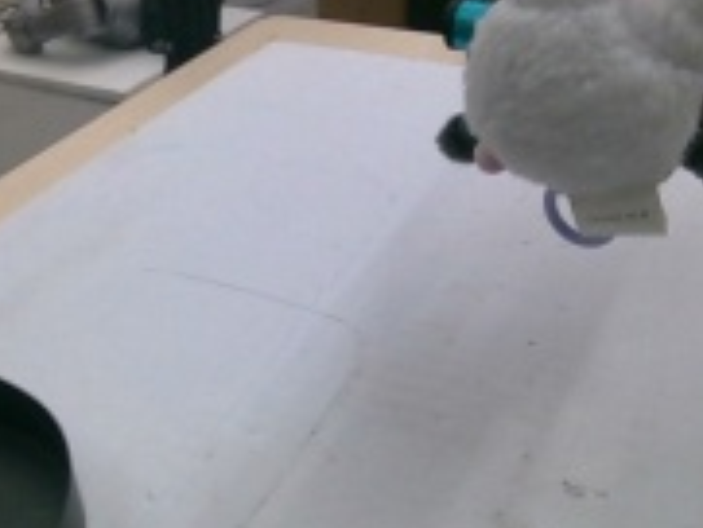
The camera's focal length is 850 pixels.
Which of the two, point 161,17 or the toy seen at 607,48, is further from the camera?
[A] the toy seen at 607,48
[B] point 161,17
B
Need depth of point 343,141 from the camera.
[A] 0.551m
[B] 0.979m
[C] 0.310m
A
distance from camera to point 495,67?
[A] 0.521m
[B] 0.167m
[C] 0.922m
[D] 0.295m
B
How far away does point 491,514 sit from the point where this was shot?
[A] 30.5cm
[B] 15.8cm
A
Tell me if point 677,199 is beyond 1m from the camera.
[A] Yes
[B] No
B
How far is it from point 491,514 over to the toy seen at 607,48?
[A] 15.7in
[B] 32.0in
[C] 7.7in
C
